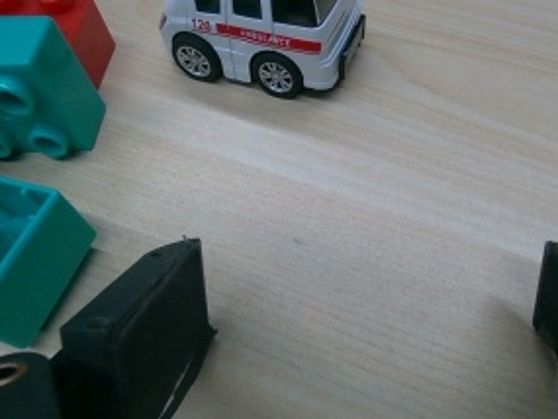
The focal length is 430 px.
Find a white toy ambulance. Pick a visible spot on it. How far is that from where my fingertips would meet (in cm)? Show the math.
Where the fingertips would meet: at (367, 259), depth ≈ 11.2 cm
White toy ambulance: at (275, 44), depth ≈ 12.5 cm
Forward = object depth - fingertip depth = 12.5 - 11.2 = 1.3 cm
Right of the fingertips ≈ -2.6 cm
Down from the fingertips ≈ -6.3 cm
Total distance = √(forward² + right² + down²) = √(1.3² + (-2.6)² + (-6.3)²) = 6.9 cm
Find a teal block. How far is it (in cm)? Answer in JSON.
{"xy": [6, 237], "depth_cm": 9.2}
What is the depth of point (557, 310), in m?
0.08
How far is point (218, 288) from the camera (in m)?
0.11
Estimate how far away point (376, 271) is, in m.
0.11
